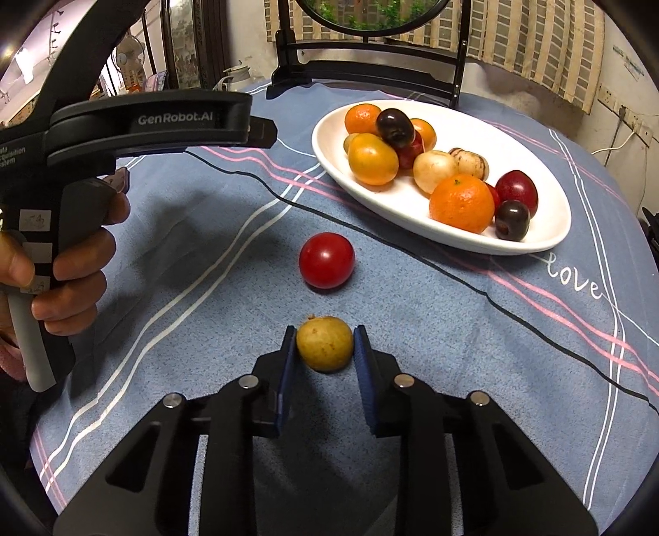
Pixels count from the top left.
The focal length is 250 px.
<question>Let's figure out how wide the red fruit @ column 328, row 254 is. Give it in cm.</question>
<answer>3.0cm</answer>
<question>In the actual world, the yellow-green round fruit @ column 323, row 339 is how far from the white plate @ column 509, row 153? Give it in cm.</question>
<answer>29.2cm</answer>
